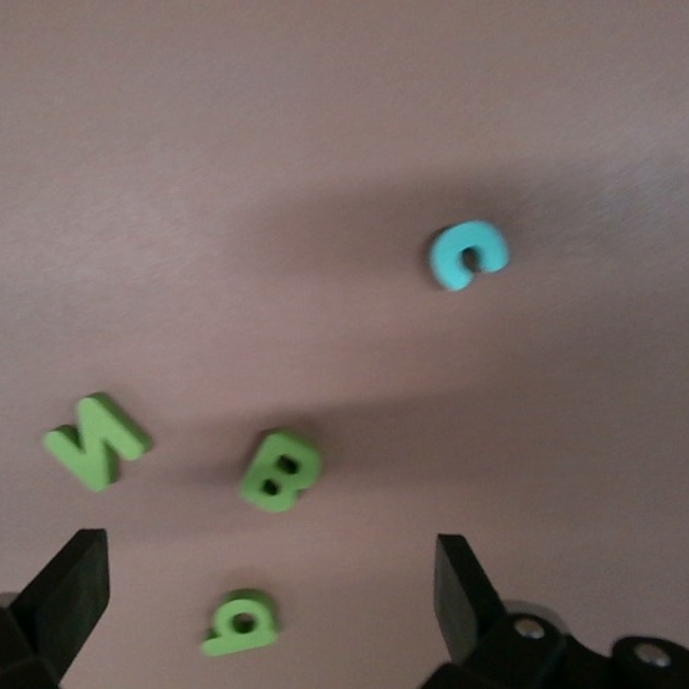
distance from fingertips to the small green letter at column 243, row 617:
9.5cm
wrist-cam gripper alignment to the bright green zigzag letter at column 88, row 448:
7.7cm to the left, then 1.8cm up
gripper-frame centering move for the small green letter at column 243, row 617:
1.8cm to the left, then 6.0cm down
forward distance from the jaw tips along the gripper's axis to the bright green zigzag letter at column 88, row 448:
5.8cm
